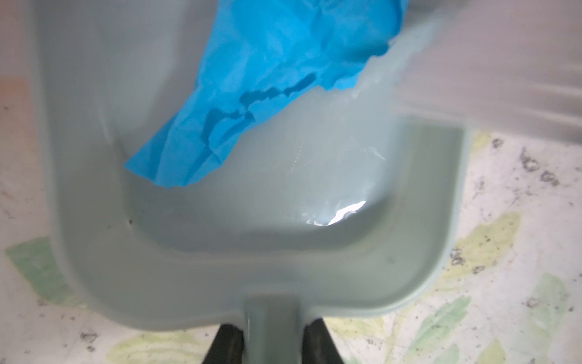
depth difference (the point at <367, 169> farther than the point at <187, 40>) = 2.6cm.
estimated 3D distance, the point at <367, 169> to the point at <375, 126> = 1.6cm.
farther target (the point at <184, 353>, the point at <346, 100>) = The point at <184, 353>.
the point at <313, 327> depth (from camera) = 7.6cm.
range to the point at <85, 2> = 5.9cm.
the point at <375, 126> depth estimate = 8.7cm.
